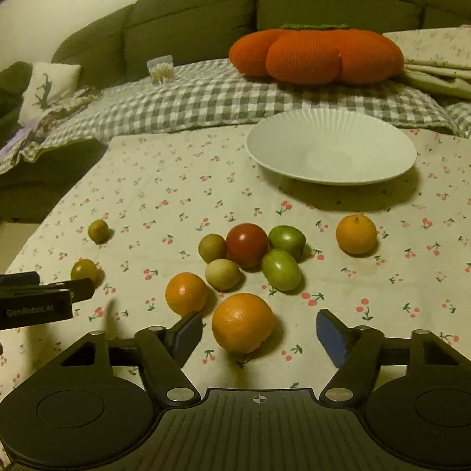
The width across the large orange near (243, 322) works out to 1.7 in.
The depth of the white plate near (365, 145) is 13.1 in.
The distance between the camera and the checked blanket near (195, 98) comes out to 17.7 in.
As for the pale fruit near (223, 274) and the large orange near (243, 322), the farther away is the pale fruit.
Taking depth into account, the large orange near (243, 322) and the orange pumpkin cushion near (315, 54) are 16.7 in apart.
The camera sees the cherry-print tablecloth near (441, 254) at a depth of 8.5 in.
